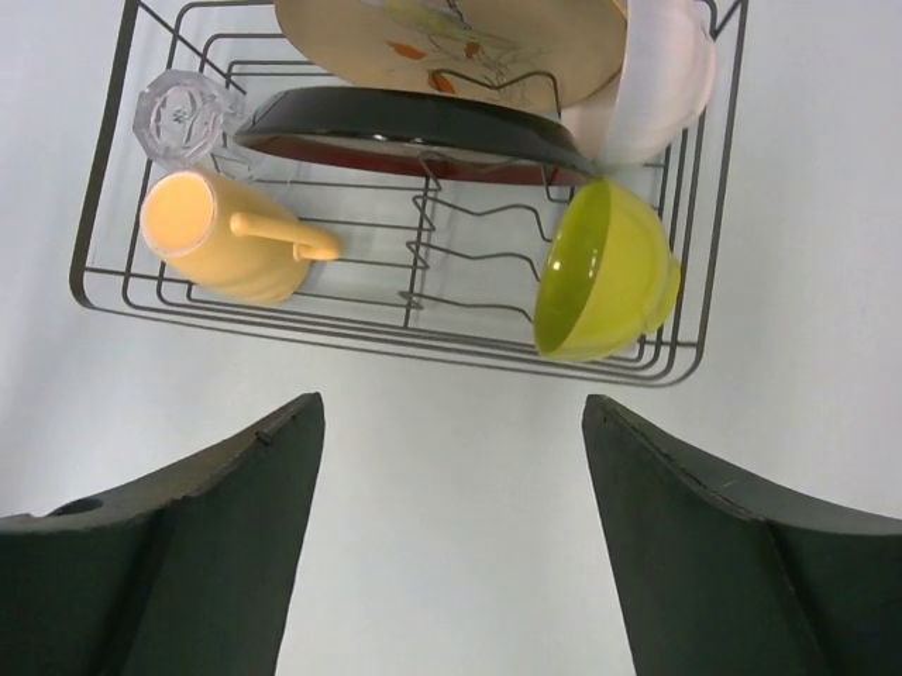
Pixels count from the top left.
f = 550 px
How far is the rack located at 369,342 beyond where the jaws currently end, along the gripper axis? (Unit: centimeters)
The approach-axis offset between the TCP and the rack located at 369,342 is 18.9 centimeters.
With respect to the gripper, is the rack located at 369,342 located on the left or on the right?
The side of the gripper that the rack located at 369,342 is on is the left.
